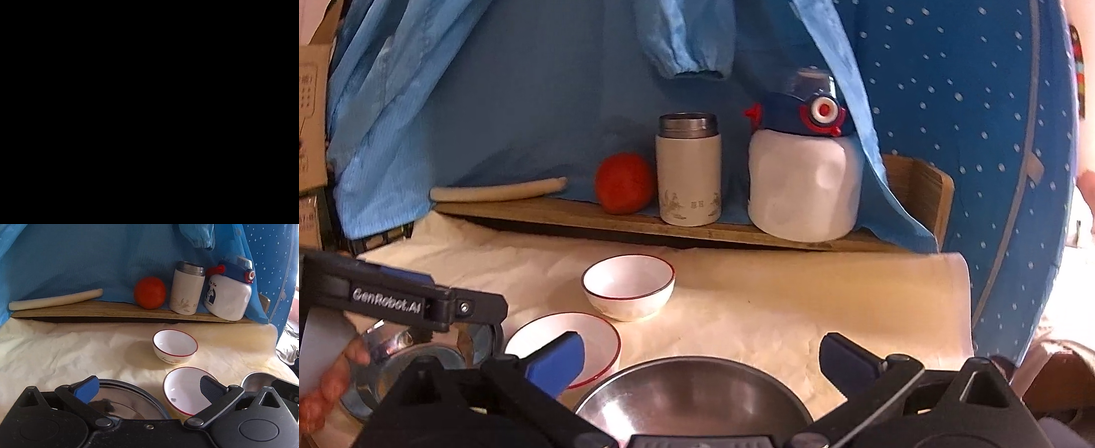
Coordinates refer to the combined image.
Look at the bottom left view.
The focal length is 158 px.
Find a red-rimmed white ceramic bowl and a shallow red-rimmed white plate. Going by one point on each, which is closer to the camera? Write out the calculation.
Red-rimmed white ceramic bowl: at (174, 346), depth: about 32.9 cm
Shallow red-rimmed white plate: at (186, 393), depth: about 23.5 cm
Comparison: 23.5 < 32.9
Closer: shallow red-rimmed white plate
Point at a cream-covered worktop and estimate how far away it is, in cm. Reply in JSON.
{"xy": [63, 354], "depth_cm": 27.5}
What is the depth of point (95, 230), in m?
0.271
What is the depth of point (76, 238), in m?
0.266
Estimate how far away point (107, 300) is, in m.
0.346
